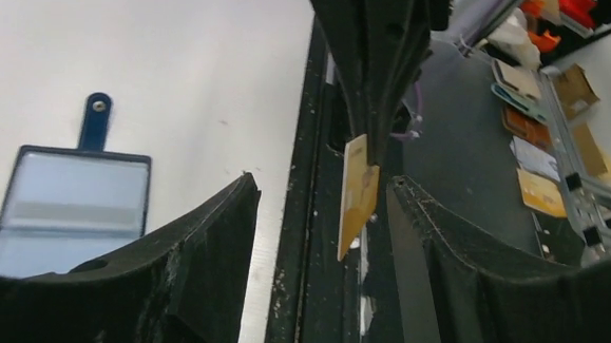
Which way must you shift to be aligned with the tan-gold credit card at <360, 176>: left or right? right
Let me know the depth of the tan-gold credit card at <360, 176>. about 20.7 centimetres
